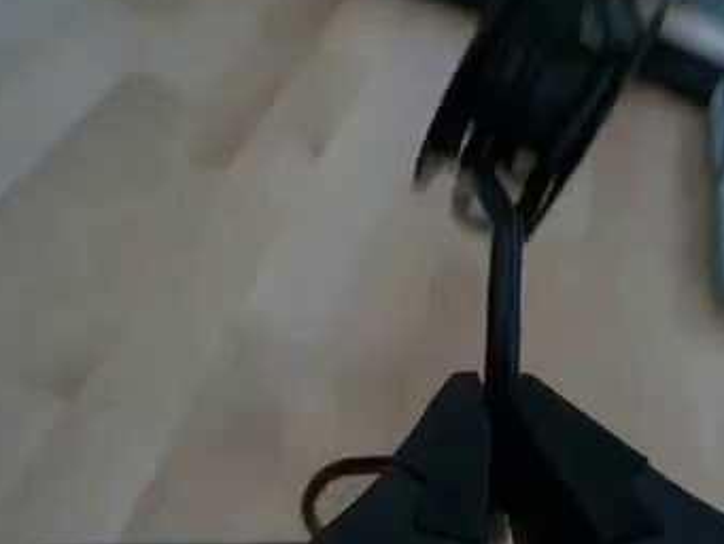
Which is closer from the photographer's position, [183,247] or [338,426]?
[338,426]

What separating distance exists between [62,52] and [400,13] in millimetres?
251

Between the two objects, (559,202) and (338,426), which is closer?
(338,426)

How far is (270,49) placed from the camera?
1.571 feet

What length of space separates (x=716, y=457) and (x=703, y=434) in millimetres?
13

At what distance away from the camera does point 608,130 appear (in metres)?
0.515

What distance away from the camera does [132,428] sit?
0.945 feet

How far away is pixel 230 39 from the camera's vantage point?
0.476 meters

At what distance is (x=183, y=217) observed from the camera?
1.203ft

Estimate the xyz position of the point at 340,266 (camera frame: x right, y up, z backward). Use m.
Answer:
(-0.010, 0.003, -0.368)

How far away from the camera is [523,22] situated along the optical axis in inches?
6.91

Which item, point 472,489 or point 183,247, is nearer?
point 472,489

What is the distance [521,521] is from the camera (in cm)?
8.6

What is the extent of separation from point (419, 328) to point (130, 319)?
0.448ft

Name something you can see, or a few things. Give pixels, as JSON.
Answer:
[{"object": "cord", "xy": [495, 336]}]

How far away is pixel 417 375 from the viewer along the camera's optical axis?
0.334m

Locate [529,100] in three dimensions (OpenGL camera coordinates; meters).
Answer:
(0.042, 0.043, -0.171)

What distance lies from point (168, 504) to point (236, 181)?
0.602 ft
